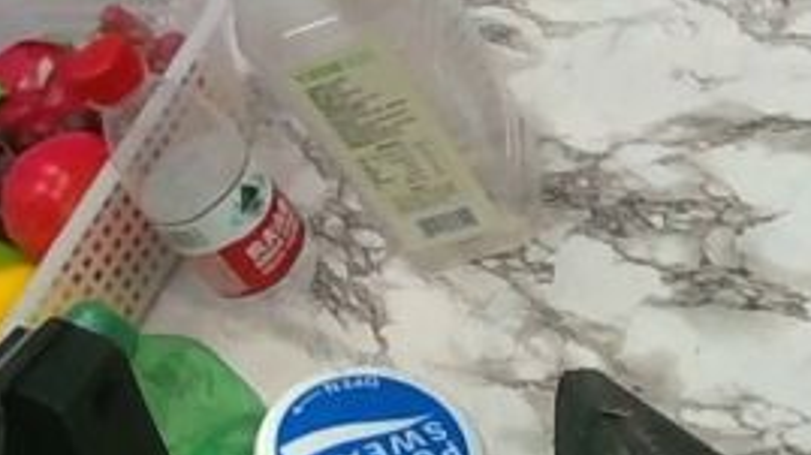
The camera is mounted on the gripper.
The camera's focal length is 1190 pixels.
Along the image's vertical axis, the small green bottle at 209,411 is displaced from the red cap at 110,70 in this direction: down.
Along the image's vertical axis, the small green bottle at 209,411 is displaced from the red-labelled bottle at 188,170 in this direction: down.
